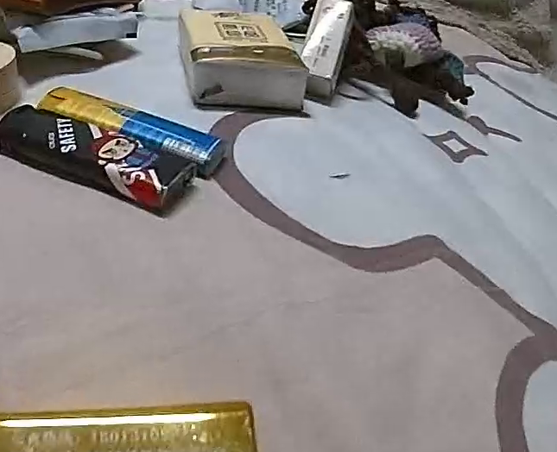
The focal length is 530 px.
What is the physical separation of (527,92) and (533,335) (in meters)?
0.284

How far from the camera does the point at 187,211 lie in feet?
0.589

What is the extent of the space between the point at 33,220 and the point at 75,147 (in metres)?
0.033

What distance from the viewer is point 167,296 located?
0.488ft

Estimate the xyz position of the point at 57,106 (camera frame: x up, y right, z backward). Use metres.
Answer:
(0.052, -0.086, -0.201)

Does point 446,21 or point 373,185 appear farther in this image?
point 446,21

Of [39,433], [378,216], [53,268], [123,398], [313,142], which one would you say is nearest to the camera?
[39,433]

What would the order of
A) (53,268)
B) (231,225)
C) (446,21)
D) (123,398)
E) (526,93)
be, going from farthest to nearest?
1. (446,21)
2. (526,93)
3. (231,225)
4. (53,268)
5. (123,398)

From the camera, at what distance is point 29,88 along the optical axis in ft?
0.743

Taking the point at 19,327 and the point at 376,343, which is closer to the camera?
the point at 19,327

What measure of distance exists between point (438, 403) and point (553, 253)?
0.123 metres

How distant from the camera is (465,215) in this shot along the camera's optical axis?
0.731 ft

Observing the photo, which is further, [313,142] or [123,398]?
[313,142]

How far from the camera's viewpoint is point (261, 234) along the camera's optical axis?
0.180 m

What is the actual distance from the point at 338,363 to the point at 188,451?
0.054m

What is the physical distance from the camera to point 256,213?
7.36 inches

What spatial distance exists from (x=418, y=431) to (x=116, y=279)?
0.316ft

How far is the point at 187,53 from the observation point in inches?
9.51

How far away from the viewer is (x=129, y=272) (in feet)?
0.501

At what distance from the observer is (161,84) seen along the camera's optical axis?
0.249 m

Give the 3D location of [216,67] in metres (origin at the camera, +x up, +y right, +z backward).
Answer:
(0.071, -0.024, -0.232)

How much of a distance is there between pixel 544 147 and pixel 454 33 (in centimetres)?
19.1

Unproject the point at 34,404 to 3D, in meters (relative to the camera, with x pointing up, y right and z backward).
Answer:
(-0.042, -0.057, -0.112)
